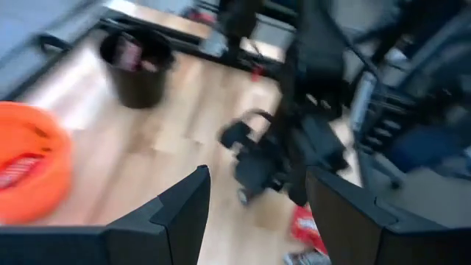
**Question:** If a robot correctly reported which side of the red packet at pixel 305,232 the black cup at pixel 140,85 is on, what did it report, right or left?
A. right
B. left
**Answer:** B

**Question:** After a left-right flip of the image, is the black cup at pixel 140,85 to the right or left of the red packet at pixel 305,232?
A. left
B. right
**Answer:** B

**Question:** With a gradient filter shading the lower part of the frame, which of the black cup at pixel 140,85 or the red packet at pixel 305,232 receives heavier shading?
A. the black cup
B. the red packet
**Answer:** B

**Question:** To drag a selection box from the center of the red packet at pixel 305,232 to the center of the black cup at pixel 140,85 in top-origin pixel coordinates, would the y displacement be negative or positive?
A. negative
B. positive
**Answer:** A

